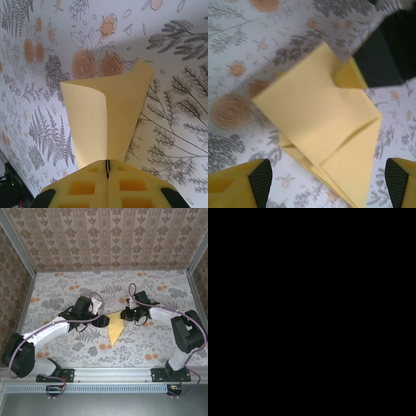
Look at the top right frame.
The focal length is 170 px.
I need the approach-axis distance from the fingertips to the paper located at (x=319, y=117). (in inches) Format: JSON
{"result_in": 3.4}

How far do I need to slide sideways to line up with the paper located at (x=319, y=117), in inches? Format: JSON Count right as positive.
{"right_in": -0.3}

